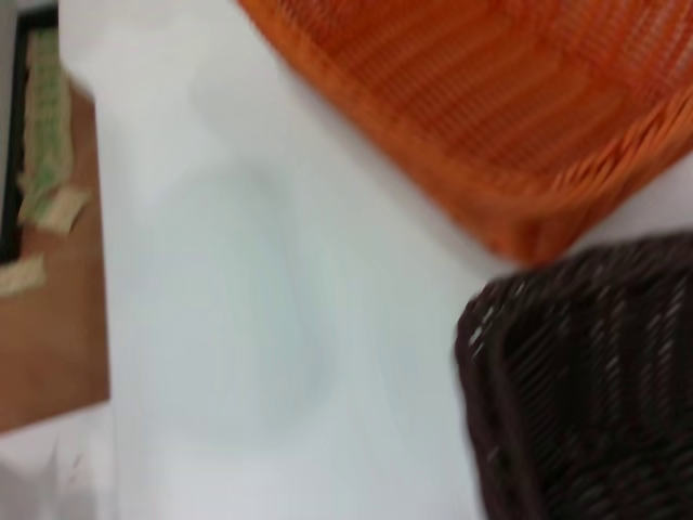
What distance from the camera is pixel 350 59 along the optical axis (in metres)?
0.426

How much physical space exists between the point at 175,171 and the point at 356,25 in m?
0.154

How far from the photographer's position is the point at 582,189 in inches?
9.55

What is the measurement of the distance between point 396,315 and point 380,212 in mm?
68

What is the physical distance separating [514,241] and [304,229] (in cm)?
12.7

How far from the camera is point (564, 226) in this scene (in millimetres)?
284

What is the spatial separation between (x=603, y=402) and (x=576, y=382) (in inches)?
0.68

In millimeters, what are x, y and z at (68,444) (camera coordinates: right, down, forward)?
(-367, 236, 852)

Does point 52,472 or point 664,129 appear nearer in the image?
point 664,129

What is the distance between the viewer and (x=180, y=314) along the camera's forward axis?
349mm

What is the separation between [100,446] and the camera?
84.3 centimetres

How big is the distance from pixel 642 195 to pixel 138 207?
0.287 metres

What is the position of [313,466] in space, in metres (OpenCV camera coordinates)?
(-0.018, 0.091, 0.293)

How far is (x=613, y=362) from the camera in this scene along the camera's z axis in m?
0.278

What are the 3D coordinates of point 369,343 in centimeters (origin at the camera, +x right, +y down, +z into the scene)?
(0.8, 4.1, 32.4)

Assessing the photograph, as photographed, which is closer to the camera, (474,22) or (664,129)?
(664,129)

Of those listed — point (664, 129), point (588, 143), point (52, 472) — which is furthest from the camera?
point (52, 472)

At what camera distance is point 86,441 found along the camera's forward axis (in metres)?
0.851

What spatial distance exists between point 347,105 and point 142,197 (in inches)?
6.40

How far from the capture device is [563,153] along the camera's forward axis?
366mm

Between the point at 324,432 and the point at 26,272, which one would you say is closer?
the point at 324,432

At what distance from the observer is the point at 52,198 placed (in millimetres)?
1432

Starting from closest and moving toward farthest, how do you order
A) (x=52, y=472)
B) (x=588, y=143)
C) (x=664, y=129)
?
(x=664, y=129) < (x=588, y=143) < (x=52, y=472)
